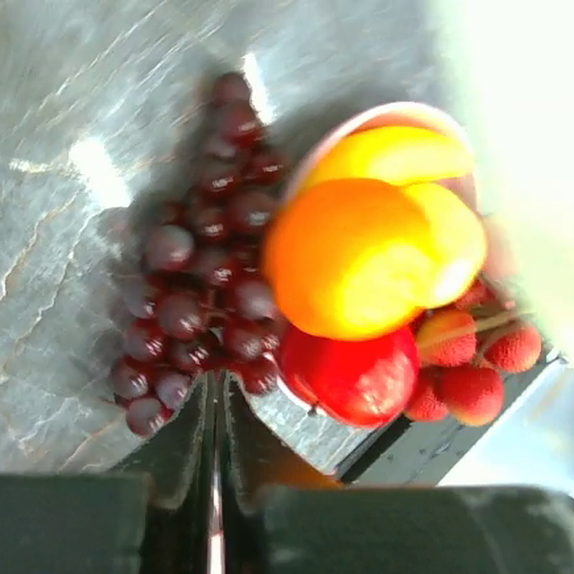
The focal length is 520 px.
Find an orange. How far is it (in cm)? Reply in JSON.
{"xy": [350, 257], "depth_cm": 21.5}
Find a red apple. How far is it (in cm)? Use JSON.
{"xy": [362, 382], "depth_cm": 28.0}
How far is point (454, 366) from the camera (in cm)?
34.1
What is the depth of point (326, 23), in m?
0.28
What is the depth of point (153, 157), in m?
0.25
